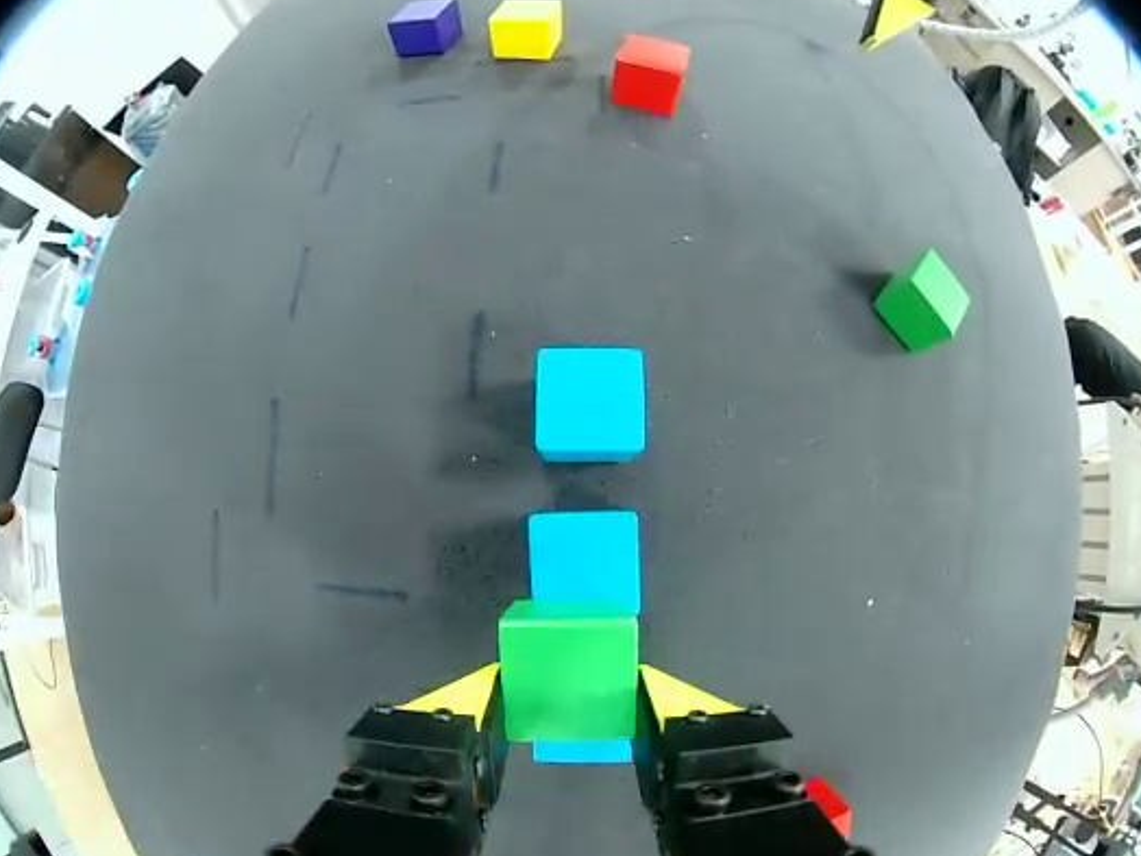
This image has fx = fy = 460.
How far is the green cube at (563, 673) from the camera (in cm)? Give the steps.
True span ≈ 3.0 cm
Endpoints: (499, 673), (639, 673)
Apparent span = 639 - 499 = 140 px
Depth = focal length · true span / apparent span = 460 · 3.0 / 140 = 9.9 cm
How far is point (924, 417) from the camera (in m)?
0.155
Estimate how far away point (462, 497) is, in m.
0.154
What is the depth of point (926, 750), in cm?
15.0
